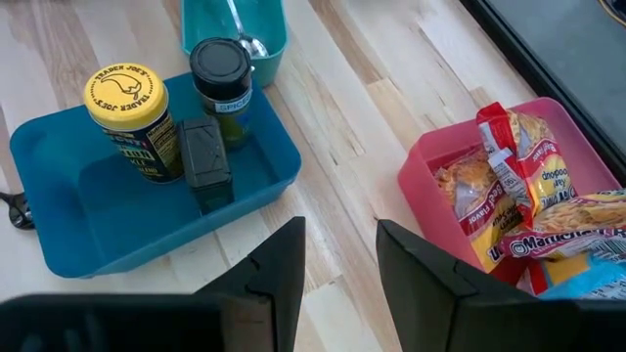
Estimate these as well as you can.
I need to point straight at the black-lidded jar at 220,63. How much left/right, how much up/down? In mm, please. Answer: left by 79 millimetres and up by 52 millimetres
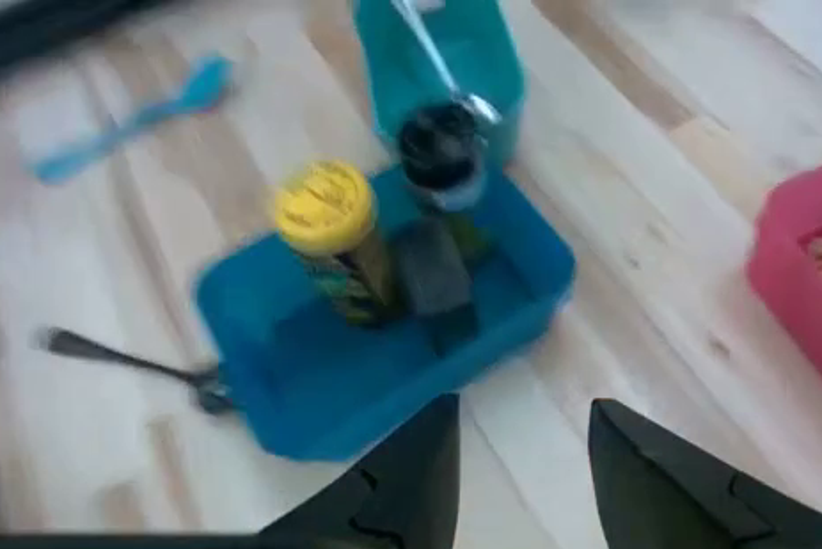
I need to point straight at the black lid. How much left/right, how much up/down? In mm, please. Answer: left by 28 millimetres and up by 38 millimetres
